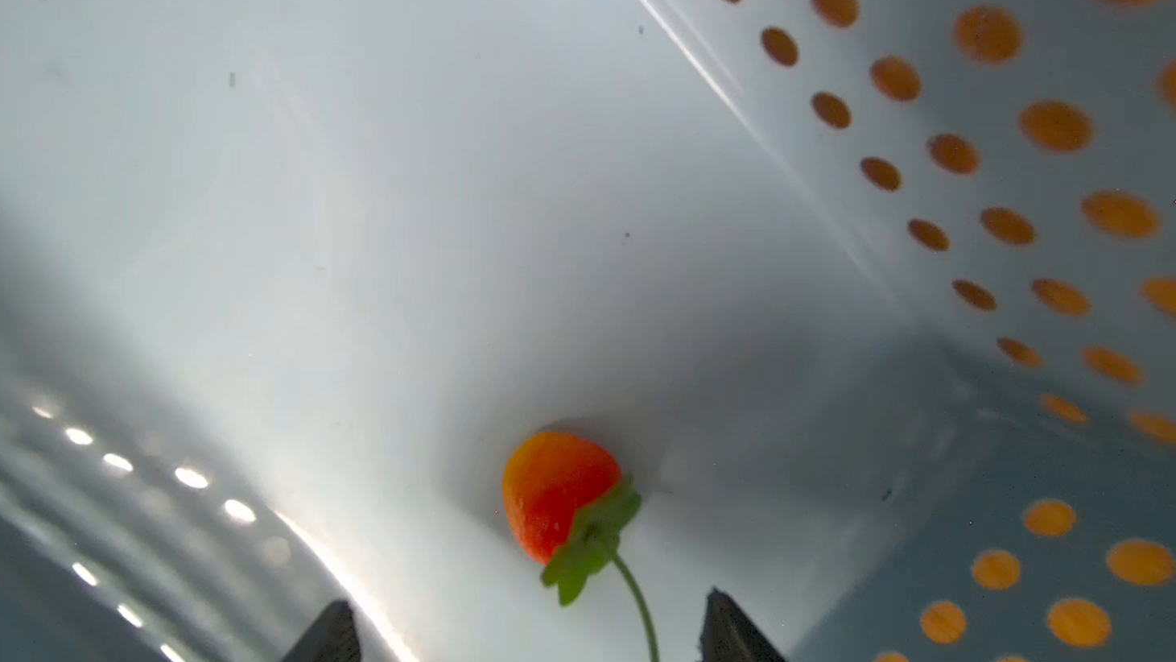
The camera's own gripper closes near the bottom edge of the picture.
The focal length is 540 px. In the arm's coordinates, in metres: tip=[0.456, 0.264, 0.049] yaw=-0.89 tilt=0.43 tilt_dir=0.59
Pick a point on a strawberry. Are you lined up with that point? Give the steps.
Strawberry: pixel (567, 495)
Going straight down, the gripper lands at: (507, 546)
Error right in the image ~ 0.014 m
Error up in the image ~ 0.014 m
Image right, in the arm's axes = (cos(yaw), sin(yaw)) = (cos(-0.89), sin(-0.89)) = (0.629, -0.777)
Image up, in the arm's axes = (-sin(yaw), cos(yaw)) = (0.777, 0.629)
Move = error right * image right + error up * image up = 0.014 * (0.629, -0.777) + 0.014 * (0.777, 0.629) = (0.020, -0.002) m
New position = tip + move = (0.456, 0.264) + (0.020, -0.002) = (0.476, 0.262) m
Distance to move = sqrt(0.020**2 + (-0.002)**2) = 0.02010 m
Lined up (within 0.02 m)? 0.02010 >= 0.02, so no
